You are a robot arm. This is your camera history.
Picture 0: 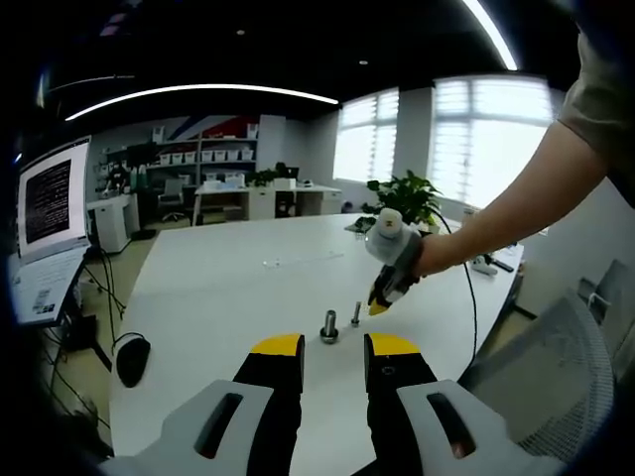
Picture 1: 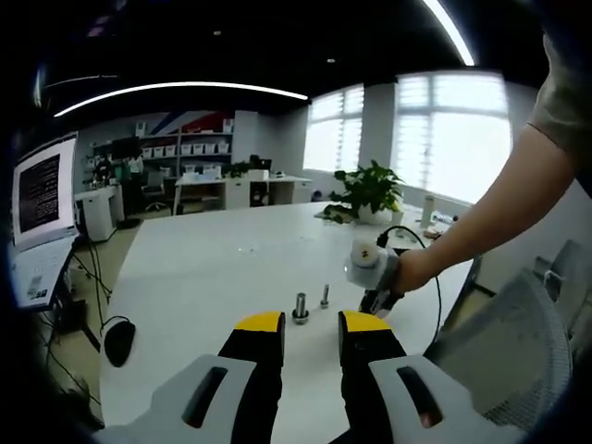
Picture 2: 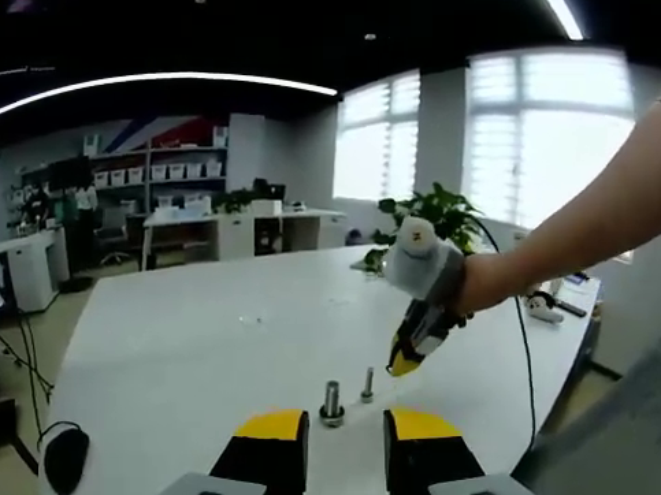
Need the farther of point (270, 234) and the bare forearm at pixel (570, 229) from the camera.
point (270, 234)
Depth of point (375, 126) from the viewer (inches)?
155.5 inches
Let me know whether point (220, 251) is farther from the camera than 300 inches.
no
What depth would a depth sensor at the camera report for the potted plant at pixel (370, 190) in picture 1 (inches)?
41.0 inches
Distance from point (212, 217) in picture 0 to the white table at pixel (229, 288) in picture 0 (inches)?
153.2 inches
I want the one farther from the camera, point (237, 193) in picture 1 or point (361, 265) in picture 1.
point (237, 193) in picture 1
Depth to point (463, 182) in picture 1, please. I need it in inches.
70.0 inches
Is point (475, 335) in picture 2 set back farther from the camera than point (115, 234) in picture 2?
no
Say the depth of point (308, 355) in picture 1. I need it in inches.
11.4 inches
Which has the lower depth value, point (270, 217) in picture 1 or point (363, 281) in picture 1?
point (363, 281) in picture 1
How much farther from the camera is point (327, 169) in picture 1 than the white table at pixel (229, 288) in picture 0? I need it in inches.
140.2 inches
